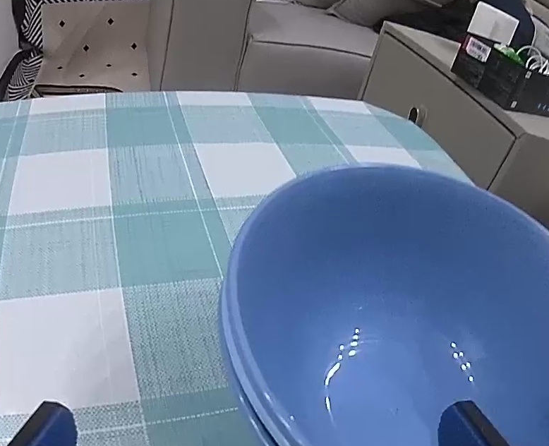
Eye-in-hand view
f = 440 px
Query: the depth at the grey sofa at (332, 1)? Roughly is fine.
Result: ~133 centimeters
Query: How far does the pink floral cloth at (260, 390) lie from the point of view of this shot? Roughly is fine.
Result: Not in view
